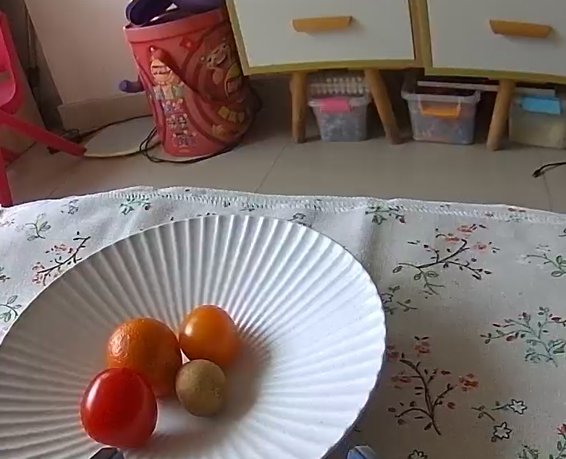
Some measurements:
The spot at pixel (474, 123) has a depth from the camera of 111 cm.
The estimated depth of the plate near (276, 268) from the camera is 31 cm.
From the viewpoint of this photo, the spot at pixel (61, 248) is 40 cm away.
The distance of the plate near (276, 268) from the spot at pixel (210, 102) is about 99 cm.
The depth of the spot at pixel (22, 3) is 146 cm.
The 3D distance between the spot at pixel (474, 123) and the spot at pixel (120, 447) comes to 106 cm.
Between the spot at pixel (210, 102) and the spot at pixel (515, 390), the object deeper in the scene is the spot at pixel (210, 102).
